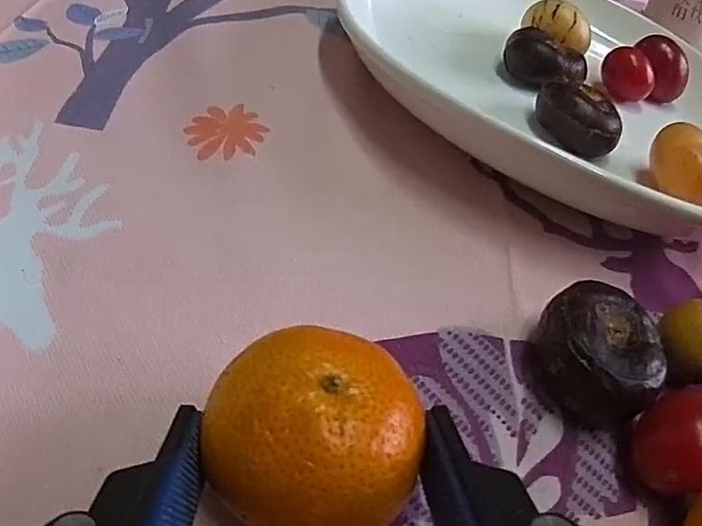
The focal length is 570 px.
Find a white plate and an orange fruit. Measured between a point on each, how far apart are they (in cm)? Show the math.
White plate: pixel (429, 22), depth ≈ 28.3 cm
Orange fruit: pixel (311, 422), depth ≈ 9.8 cm
Gap in the image plane ≈ 17.9 cm
Depth gap = 28.3 - 9.8 = 18.5 cm
Total distance = √(gap in the image plane² + depth gap²) = √(17.9² + 18.5²) = 25.7 cm
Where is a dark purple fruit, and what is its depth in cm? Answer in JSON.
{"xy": [598, 359], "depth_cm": 13.4}
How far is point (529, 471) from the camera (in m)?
0.136
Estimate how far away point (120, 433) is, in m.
0.131
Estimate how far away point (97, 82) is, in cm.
23.0
